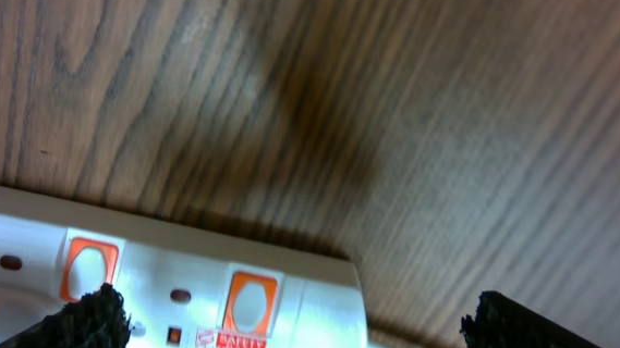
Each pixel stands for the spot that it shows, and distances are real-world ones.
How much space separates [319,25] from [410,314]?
122 mm

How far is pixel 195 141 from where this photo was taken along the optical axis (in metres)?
0.125

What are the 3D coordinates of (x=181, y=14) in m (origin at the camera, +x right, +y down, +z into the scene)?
(-0.041, -0.050, 0.111)

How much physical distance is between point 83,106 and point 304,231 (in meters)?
0.090

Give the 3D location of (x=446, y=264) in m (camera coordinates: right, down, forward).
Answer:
(0.056, 0.037, 0.145)

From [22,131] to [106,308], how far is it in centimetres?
8.0

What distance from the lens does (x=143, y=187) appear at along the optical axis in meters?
0.130

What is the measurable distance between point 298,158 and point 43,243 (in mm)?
88

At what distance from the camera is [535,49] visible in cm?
11.8

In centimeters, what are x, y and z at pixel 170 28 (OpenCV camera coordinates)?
(-4.4, -4.6, 11.2)

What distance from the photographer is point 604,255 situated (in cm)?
14.6

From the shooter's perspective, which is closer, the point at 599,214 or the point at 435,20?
the point at 435,20

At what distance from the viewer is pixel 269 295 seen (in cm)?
12.0

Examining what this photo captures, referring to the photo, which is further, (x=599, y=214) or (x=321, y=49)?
(x=599, y=214)

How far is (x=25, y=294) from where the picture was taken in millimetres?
105

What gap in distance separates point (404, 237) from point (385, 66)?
6.6 cm

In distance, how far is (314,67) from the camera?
118 millimetres

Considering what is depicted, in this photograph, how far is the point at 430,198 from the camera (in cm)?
13.4

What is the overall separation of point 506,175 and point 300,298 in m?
0.088

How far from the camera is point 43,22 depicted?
0.111 metres

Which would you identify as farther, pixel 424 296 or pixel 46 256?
pixel 424 296
